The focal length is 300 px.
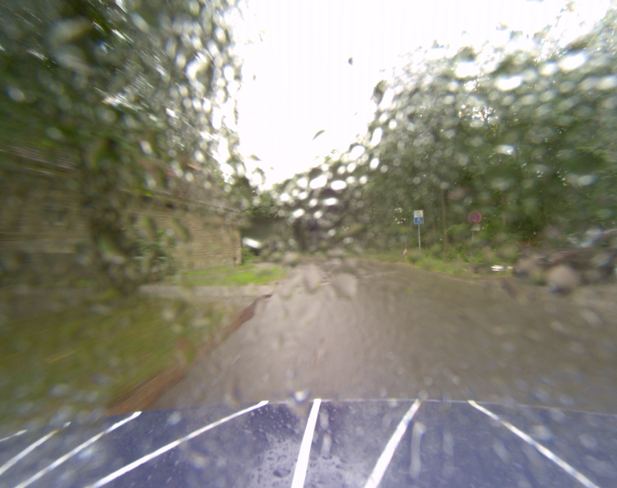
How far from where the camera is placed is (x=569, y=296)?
27.2 ft

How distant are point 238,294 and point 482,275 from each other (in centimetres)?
1093

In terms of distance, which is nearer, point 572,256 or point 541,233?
point 572,256

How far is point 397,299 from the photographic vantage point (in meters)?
8.84

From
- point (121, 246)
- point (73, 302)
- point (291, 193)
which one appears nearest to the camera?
point (121, 246)

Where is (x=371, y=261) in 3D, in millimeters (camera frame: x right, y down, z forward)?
(5479, 1548, 25961)

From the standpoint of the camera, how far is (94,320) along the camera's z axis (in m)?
5.77

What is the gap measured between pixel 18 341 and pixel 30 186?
371 inches

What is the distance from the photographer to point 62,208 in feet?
40.5

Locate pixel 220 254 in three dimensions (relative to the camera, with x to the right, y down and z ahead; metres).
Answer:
(-7.19, 0.86, 24.97)

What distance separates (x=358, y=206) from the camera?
158 ft

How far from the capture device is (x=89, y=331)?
17.1ft

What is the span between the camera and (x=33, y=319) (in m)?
6.51

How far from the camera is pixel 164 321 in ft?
20.1

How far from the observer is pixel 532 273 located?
9562 millimetres

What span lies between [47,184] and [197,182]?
468 inches

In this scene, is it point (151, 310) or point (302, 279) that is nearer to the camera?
point (151, 310)

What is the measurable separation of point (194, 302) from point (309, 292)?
394 cm

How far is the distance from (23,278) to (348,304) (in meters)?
10.7

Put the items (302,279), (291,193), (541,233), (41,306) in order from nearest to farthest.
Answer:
(41,306) < (302,279) < (541,233) < (291,193)

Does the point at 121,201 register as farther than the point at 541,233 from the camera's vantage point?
No

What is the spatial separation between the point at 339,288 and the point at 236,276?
7344 millimetres

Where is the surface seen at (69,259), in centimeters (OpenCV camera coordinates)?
(-906, 59, 1168)
